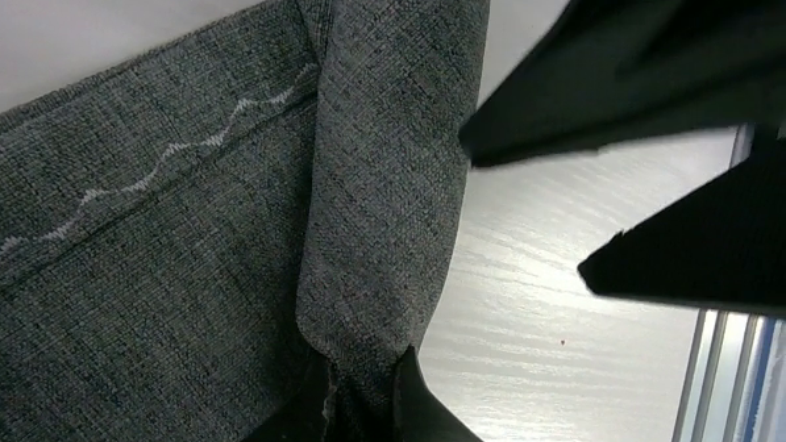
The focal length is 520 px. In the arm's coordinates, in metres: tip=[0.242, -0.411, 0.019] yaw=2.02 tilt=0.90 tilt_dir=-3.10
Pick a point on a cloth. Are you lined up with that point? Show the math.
Cloth: at (220, 208)
Spot straight below the gripper: (349, 350)
Error right in the image ≈ -0.039 m
Error up in the image ≈ 0.042 m
Image right, in the arm's axes = (cos(yaw), sin(yaw)) = (cos(2.02), sin(2.02)) = (-0.434, 0.901)
Image up, in the arm's axes = (-sin(yaw), cos(yaw)) = (-0.901, -0.434)
Move = error right × image right + error up × image up = -0.039 × (-0.434, 0.901) + 0.042 × (-0.901, -0.434) = (-0.021, -0.053) m
New position = tip + move = (0.242, -0.411) + (-0.021, -0.053) = (0.221, -0.464) m
Distance to move = √((-0.021)² + (-0.053)²) = 0.057 m
Lined up (within 0.02 m)? 0.057 ≥ 0.02, so no
